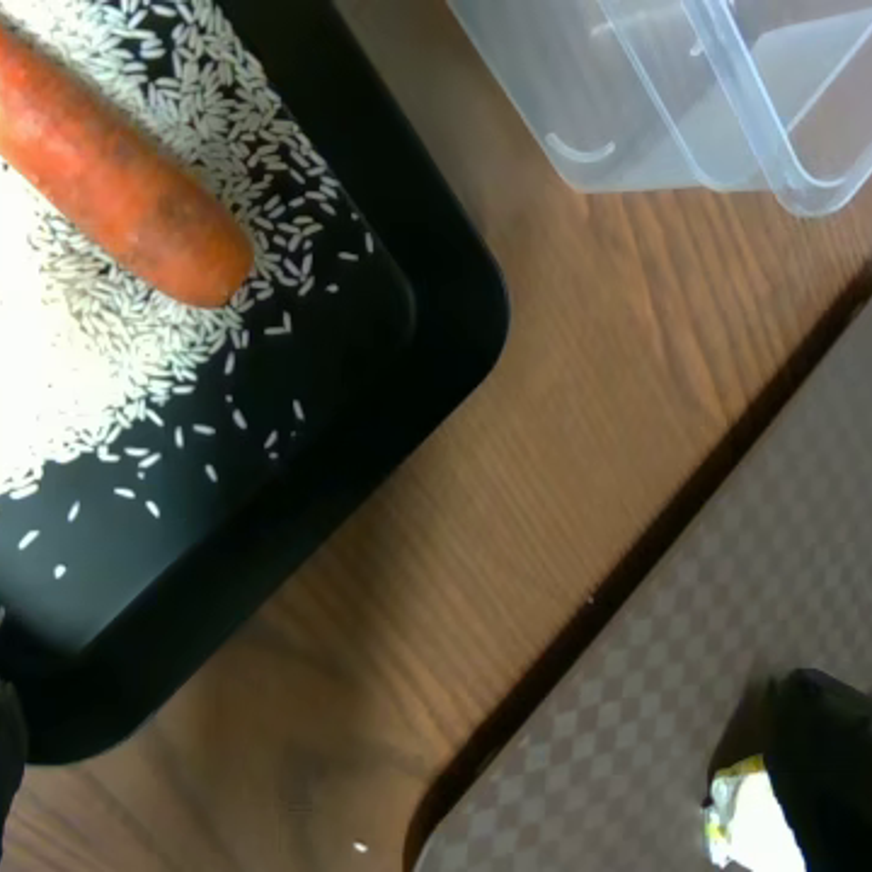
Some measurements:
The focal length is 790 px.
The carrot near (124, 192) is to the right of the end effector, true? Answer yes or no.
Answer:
no
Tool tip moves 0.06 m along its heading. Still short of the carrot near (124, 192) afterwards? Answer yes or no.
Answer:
yes
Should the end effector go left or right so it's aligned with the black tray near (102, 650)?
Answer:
left
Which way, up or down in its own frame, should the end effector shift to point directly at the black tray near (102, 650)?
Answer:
down
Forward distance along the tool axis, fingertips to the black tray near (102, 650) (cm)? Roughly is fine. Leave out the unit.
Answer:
11
